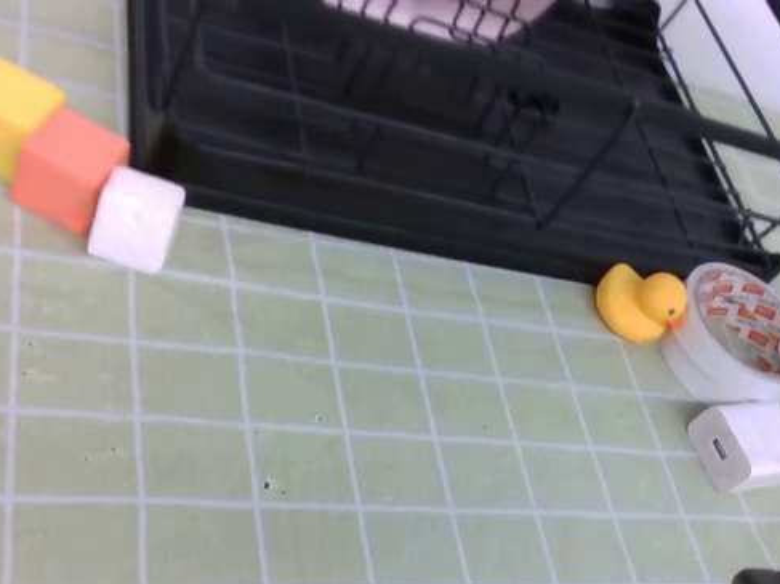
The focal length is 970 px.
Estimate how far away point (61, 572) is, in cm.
35.5
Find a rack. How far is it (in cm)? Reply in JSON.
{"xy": [550, 148], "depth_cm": 64.0}
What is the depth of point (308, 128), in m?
0.516
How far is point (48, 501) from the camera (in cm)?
36.7
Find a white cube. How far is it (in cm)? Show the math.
Position in the image: (140, 204)
Edges: (120, 265), (150, 177)
Size in the image = √((150 − 120)² + (265 − 177)²) = 93 px
Real size ≈ 4.2 cm
Depth = focal length × real size ÷ size in the image = 970 × 4.2 ÷ 93 = 43.8 cm
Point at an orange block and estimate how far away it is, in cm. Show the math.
Position in the image: (69, 159)
Edges: (40, 215), (92, 121)
Size in the image = √((92 − 40)² + (215 − 121)²) = 107 px
Real size ≈ 4.8 cm
Depth = focal length × real size ÷ size in the image = 970 × 4.8 ÷ 107 = 43.5 cm
